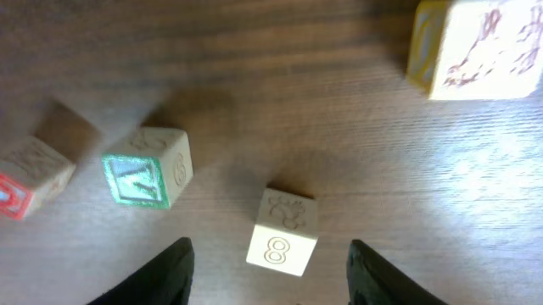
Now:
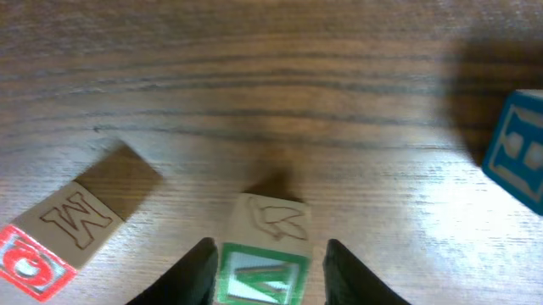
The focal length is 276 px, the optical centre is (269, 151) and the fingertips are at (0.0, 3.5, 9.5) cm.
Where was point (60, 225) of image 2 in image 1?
[18, 164]
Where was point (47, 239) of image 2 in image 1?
[8, 172]
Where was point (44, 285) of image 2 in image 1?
[14, 207]
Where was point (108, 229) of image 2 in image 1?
[59, 167]
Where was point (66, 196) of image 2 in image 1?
[23, 144]
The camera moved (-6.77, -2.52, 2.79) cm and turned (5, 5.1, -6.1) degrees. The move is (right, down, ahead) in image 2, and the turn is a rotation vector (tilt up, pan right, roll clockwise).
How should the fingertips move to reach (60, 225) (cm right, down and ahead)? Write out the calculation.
Same point in image 1: (18, 164)
Lens distortion: small
Corrected for the turn = (18, 164) rotated by (-5, -5.1, 6.1) degrees = (-33, 160)
Parallax in x = -33 - 60 = -93 px
Pixels from centre = -33 - 269 = -302 px
Depth = (focal length · move right - pixels from centre · move ahead) / parallax = (276 · (-6.77) - (-302) · 2.79) / (-93) = (-1868.52 - (-842.58)) / (-93) = -1025.94 / (-93) = 11.0 cm
Right of the camera = (x - centre x) · depth / focal length = (60 - 269) · 11.0 / 276 = -8.3 cm
Down from the camera = (y - centre y) · depth / focal length = (225 - 151) · 11.0 / 276 = 2.9 cm
Offset = (right, down, depth) - fingertips = (-8.3, 2.9, 11.0) - (0.0, 3.5, 9.5) = (-8.3, -0.6, 1.5) cm
Between the fingers? no
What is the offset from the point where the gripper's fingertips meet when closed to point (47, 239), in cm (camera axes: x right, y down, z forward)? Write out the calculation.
Same point in image 1: (8, 172)
Lens distortion: small
Corrected for the turn = (8, 172) rotated by (-5, -5.1, 6.1) degrees = (-47, 167)
Parallax in x = -47 - 47 = -94 px
Pixels from centre = -47 - 269 = -316 px
Depth = (focal length · move right - pixels from centre · move ahead) / parallax = (276 · (-6.77) - (-316) · 2.79) / (-94) = (-1868.52 - (-881.64)) / (-94) = -986.88 / (-94) = 10.5 cm
Right of the camera = (x - centre x) · depth / focal length = (47 - 269) · 10.5 / 276 = -8.4 cm
Down from the camera = (y - centre y) · depth / focal length = (239 - 151) · 10.5 / 276 = 3.3 cm
Offset = (right, down, depth) - fingertips = (-8.4, 3.3, 10.5) - (0.0, 3.5, 9.5) = (-8.4, -0.2, 1.0) cm
Between the fingers? no
